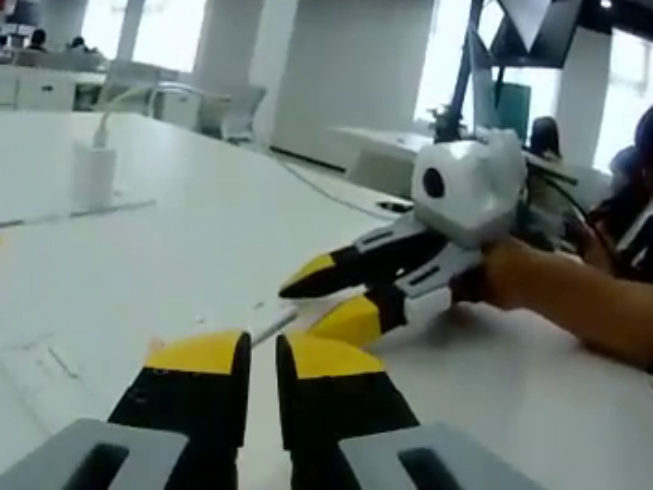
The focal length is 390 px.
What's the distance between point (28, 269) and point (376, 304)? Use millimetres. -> 255
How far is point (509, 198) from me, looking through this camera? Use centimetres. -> 27.1
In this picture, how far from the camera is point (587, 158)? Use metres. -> 4.061
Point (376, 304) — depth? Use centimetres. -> 26.3
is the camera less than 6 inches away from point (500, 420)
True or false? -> false
